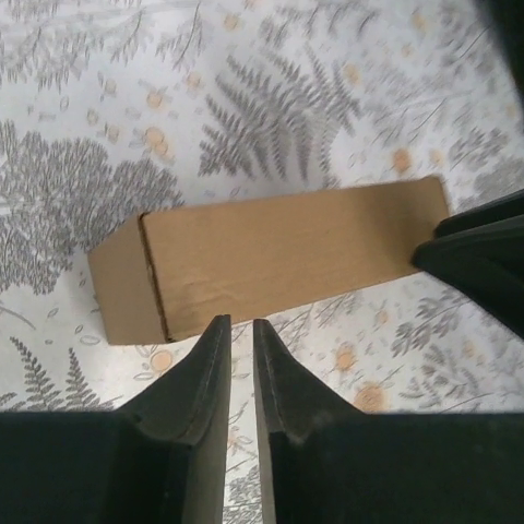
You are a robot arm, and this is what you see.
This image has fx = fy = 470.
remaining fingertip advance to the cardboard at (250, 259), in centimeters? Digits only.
4.5
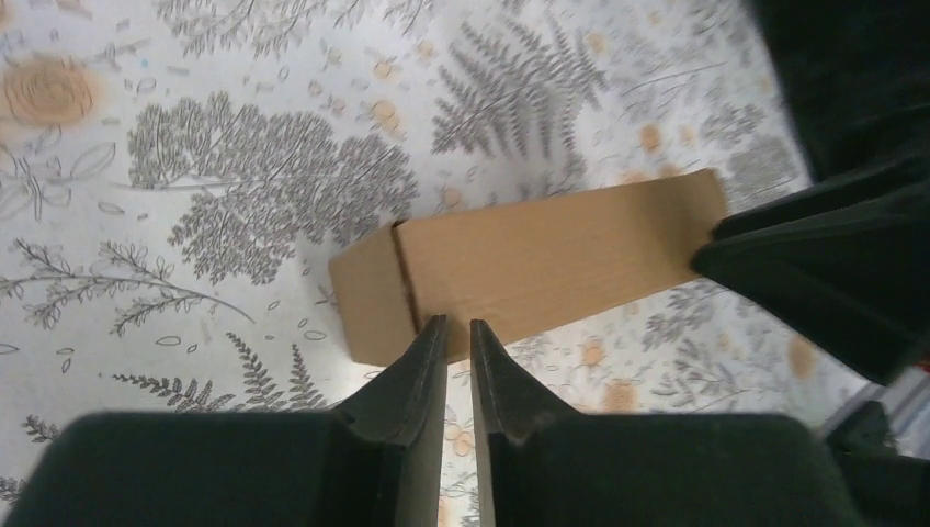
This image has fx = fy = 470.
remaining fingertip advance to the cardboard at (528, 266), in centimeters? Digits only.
2.9
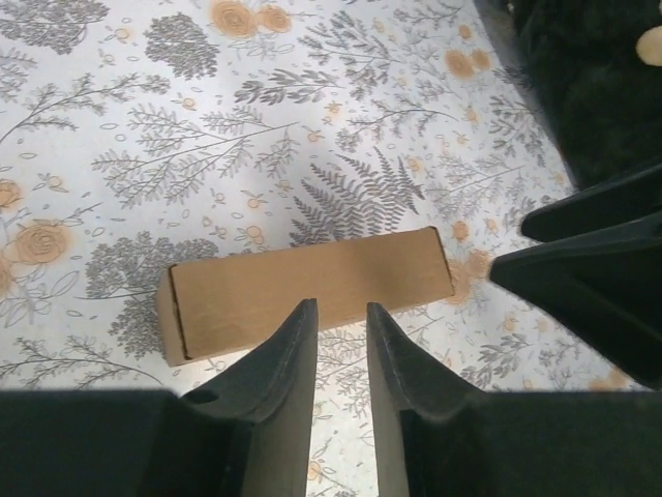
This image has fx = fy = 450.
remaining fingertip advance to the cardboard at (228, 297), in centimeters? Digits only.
5.3
